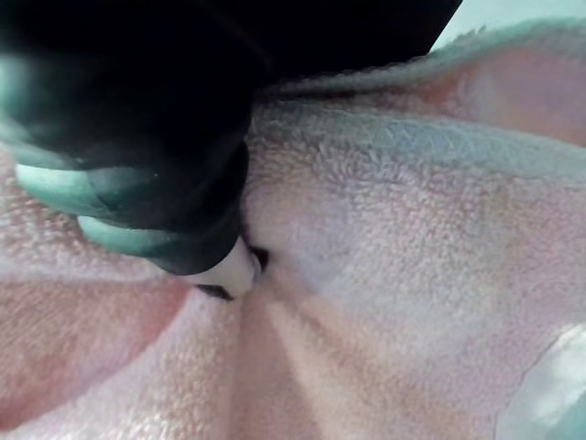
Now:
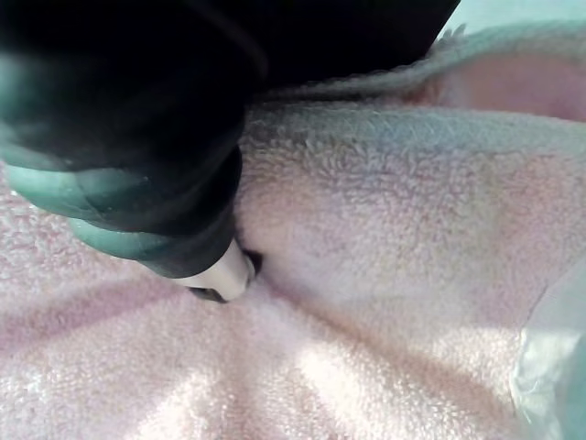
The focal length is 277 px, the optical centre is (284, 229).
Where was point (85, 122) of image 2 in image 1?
on the gripper
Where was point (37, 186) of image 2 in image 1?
on the gripper
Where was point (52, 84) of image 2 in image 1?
on the gripper
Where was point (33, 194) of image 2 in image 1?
on the gripper
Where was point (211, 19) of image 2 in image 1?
on the gripper
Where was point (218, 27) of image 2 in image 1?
on the gripper
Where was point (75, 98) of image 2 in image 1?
on the gripper
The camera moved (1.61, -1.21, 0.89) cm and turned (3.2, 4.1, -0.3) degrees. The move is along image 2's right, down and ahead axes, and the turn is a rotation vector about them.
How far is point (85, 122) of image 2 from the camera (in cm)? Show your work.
In image 1: it moves with the camera, so can't triangulate
Depth by eye ≈ 3.9 cm
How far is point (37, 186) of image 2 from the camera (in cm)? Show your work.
In image 1: it moves with the camera, so can't triangulate
Depth by eye ≈ 5.0 cm
